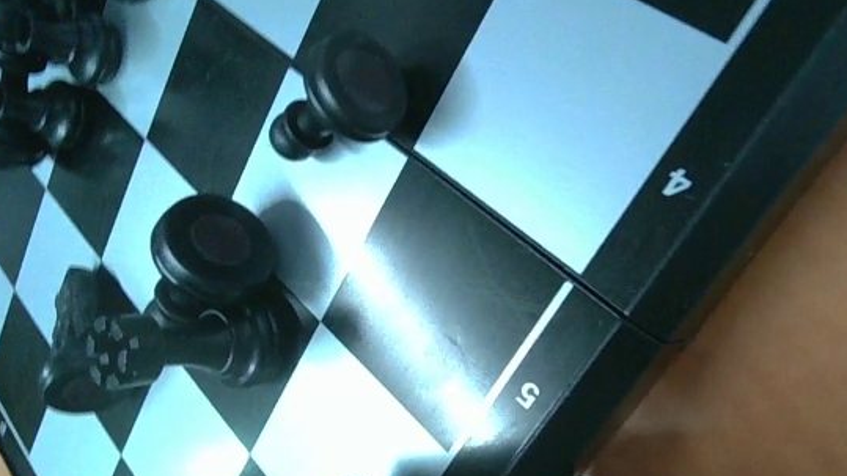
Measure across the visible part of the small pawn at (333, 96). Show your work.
Physical span ≈ 1.3 cm
Endpoints: (320, 43), (344, 138)
Span in the image = √((344 − 320)² + (138 − 43)²) = 98 px
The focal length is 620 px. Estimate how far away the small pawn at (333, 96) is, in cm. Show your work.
Depth = focal length × physical span ÷ span in the image = 620 × 1.3 ÷ 98 = 8.2 cm
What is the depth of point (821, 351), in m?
0.077
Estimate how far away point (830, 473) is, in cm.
7.7
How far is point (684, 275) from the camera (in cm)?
7.5
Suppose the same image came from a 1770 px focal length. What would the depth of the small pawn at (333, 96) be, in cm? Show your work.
Depth = focal length × physical span ÷ span in the image = 1770 × 1.3 ÷ 98 = 23.5 cm
